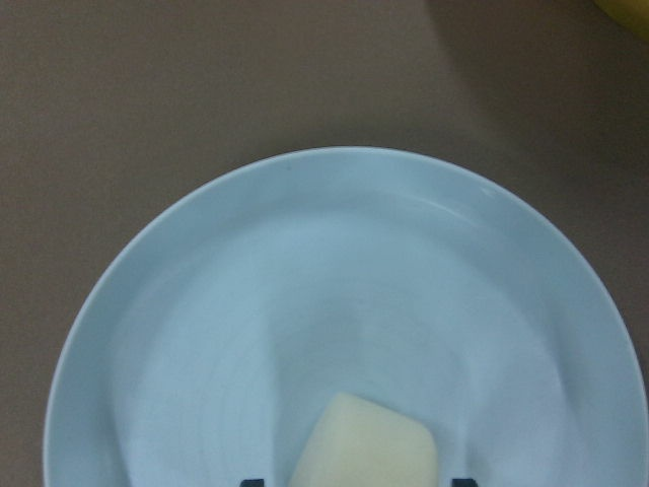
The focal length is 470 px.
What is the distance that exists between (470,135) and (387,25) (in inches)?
1.94

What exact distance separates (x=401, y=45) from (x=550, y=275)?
95mm

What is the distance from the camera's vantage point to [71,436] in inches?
5.63

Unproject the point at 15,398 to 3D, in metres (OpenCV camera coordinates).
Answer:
(-0.106, 0.052, 0.161)

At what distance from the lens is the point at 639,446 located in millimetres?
147

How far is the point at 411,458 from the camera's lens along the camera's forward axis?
142mm

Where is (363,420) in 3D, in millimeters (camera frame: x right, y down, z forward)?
(12, 56, 150)

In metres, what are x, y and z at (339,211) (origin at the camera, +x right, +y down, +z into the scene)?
(0.005, -0.012, 0.161)

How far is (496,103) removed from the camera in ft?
0.558

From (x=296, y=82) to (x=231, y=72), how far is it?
2.3cm

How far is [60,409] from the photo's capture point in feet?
0.458

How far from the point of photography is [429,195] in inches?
6.09

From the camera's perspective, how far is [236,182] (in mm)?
144

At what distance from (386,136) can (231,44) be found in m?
0.064

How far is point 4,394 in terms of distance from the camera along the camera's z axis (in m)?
0.161

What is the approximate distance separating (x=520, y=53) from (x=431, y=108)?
0.039 metres

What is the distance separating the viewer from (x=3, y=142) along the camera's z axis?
0.163 m

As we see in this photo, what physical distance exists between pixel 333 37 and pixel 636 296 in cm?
14.4
